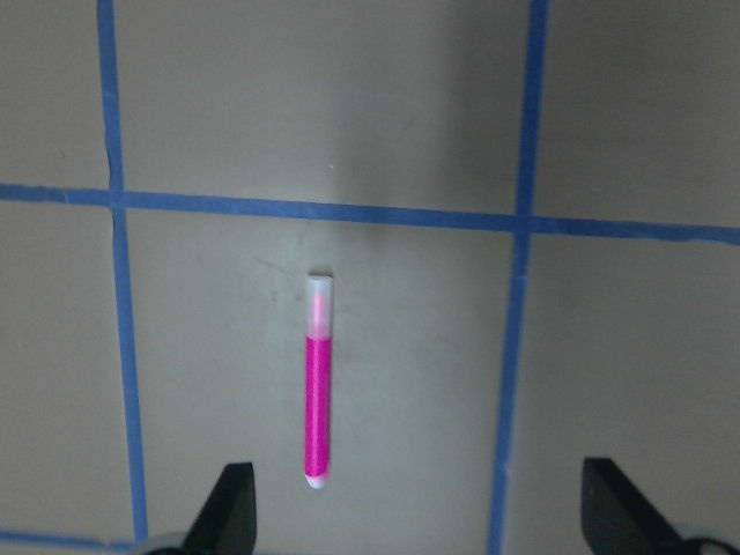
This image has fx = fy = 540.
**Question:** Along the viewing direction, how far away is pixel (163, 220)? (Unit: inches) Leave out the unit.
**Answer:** 12.7

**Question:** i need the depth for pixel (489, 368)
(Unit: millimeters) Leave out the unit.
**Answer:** 335

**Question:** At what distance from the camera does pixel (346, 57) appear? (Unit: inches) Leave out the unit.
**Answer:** 11.7

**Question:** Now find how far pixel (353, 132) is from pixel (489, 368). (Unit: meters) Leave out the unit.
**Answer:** 0.165

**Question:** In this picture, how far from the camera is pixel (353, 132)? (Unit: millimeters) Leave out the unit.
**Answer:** 306

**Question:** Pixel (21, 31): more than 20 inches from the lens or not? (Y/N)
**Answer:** N

